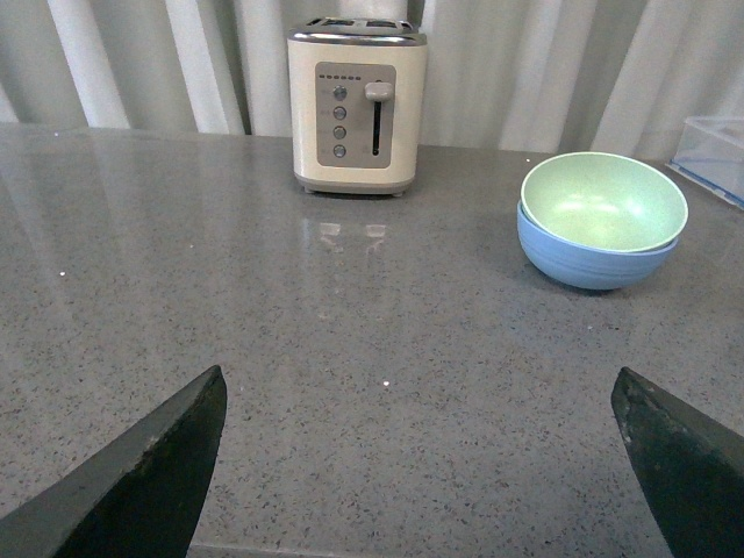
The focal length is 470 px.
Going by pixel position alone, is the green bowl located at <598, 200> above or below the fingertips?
above
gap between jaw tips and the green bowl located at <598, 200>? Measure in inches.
16.9 inches
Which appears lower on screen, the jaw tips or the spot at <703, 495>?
the spot at <703, 495>
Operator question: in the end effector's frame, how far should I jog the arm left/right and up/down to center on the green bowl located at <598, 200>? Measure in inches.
right by 8.5 inches and down by 3.4 inches
